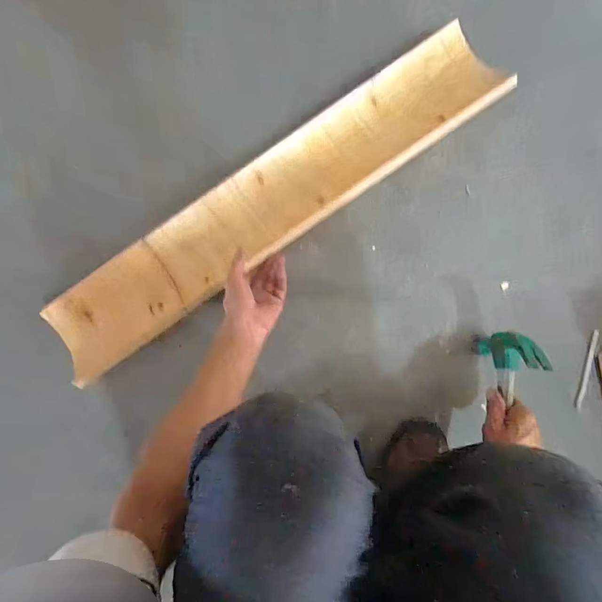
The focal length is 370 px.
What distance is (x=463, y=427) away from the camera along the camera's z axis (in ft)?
1.903

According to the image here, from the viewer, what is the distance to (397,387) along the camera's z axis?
591 millimetres

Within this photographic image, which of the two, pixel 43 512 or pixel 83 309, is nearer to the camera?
pixel 43 512

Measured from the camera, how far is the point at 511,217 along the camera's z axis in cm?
59.2

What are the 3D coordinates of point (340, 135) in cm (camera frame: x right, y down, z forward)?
(6.2, -26.3, 58.5)

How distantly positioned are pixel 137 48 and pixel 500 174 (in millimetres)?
679

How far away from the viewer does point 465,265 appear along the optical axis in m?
0.593

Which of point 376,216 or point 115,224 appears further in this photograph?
point 115,224

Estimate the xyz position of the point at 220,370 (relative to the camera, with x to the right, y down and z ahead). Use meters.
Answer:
(-0.097, 0.084, 0.446)

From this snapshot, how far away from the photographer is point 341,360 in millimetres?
597

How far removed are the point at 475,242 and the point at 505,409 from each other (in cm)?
26.0

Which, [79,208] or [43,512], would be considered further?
[79,208]

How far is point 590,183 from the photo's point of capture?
0.615 metres

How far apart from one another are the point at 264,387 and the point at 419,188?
0.399m

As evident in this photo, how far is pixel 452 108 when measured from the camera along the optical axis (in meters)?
0.575

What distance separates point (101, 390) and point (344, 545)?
513 millimetres

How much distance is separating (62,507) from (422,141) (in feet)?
2.445

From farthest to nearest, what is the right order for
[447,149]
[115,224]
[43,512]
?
[115,224]
[447,149]
[43,512]

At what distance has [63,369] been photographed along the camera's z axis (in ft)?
1.744

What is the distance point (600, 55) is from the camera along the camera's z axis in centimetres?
67.6

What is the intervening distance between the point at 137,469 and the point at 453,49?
716 mm

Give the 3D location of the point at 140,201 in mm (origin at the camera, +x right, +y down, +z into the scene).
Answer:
(-299, -185, 687)

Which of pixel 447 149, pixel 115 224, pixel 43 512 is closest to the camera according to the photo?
pixel 43 512
